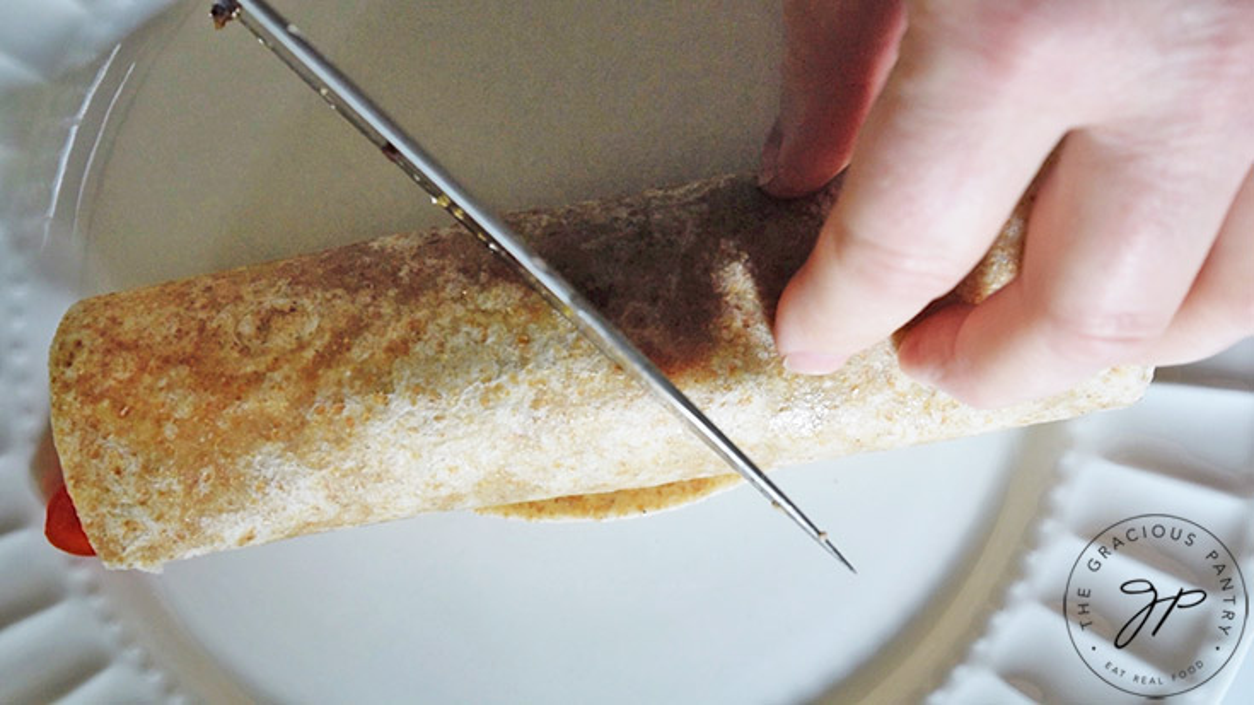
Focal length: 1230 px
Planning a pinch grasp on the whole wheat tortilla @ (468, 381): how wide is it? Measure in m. 0.045 meters
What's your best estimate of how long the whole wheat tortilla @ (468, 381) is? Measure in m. 0.185 meters
